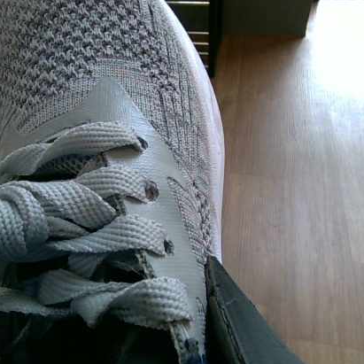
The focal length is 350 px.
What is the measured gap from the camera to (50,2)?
0.116 meters

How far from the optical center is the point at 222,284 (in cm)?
7.7

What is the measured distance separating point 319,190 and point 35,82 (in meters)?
0.659

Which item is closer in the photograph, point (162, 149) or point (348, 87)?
point (162, 149)

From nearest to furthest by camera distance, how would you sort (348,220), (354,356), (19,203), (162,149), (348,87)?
(19,203) < (162,149) < (354,356) < (348,220) < (348,87)

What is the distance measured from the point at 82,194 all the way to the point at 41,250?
14 millimetres

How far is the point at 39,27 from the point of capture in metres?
0.117

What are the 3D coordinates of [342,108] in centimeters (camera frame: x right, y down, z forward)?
(37.0, -17.0, 82.9)

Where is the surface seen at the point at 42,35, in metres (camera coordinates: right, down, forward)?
(-0.046, -0.049, 0.115)

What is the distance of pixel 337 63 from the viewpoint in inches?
36.51

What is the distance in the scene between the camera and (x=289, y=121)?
809mm

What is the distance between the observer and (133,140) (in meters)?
0.085

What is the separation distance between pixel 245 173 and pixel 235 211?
0.095 meters

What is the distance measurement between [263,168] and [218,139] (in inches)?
24.35

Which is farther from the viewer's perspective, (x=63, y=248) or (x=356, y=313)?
(x=356, y=313)

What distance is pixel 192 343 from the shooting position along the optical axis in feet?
0.208

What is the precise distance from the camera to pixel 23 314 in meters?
0.079
